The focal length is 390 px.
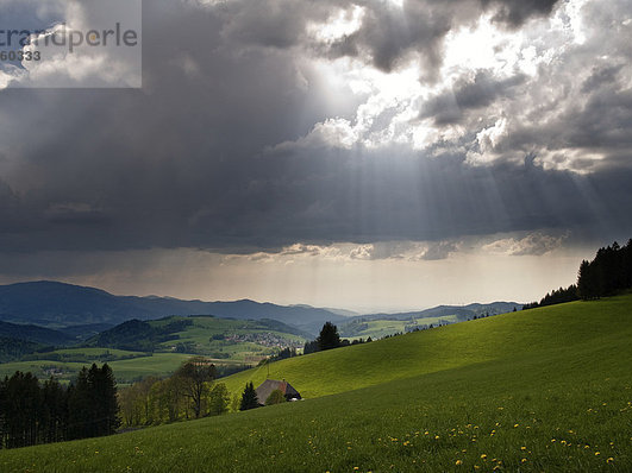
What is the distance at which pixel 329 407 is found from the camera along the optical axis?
35.6m

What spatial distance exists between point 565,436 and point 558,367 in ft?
113

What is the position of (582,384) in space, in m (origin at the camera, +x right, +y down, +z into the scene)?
(16.96, 9.43, 24.89)

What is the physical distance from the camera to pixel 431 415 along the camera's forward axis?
1833cm

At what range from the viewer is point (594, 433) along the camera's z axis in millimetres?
10920

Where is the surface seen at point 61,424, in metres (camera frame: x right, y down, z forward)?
(-50.96, 37.81, 79.27)

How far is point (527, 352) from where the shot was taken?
70.4 metres

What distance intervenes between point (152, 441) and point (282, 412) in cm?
1667

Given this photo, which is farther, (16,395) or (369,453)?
(16,395)

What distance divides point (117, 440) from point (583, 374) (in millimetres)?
35667

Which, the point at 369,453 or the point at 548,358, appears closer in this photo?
the point at 369,453

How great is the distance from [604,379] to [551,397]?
10.3 meters

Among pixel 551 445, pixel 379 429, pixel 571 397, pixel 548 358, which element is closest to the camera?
pixel 551 445

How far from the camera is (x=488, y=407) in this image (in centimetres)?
1929

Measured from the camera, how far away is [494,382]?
37.9 metres

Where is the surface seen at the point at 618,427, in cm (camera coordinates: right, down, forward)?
(867, 548, 1122)

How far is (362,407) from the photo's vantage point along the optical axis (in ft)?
102

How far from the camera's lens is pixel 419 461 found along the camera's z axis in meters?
10.2

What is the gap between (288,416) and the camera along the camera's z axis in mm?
28621

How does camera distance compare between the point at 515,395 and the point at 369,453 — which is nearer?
the point at 369,453

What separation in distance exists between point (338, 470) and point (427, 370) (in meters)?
75.0

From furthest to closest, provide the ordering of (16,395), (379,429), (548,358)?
(16,395) → (548,358) → (379,429)

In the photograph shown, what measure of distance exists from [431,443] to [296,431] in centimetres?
769
